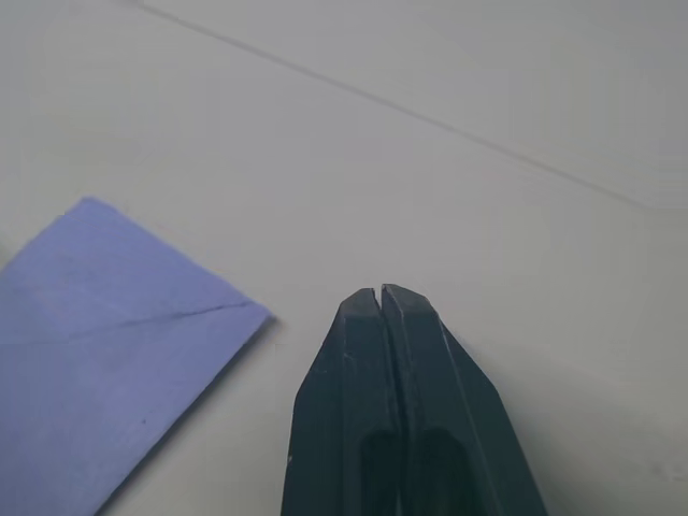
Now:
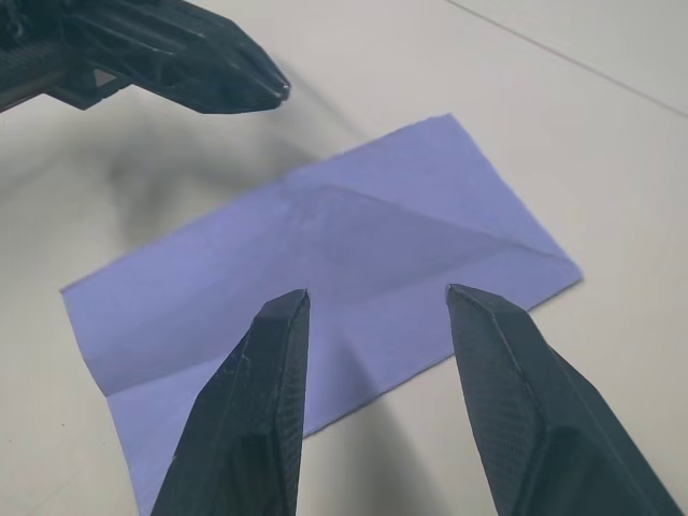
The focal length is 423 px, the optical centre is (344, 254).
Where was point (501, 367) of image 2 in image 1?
on the gripper
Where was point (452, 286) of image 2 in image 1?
moved
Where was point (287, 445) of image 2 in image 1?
on the gripper
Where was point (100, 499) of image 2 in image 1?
out of view
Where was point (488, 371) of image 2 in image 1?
on the gripper
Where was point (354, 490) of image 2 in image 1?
out of view
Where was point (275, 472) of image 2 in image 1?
on the gripper
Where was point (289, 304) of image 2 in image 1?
on the gripper
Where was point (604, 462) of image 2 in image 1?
on the gripper
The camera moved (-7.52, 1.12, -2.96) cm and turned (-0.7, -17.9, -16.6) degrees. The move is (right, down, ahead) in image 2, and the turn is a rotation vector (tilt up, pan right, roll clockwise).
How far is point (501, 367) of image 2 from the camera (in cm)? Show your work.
In image 1: it moves with the camera, so can't triangulate
Estimated depth ≈ 7.0 cm
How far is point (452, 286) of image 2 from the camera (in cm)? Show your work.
In image 1: it moved, so can't triangulate
Estimated depth ≈ 9.5 cm
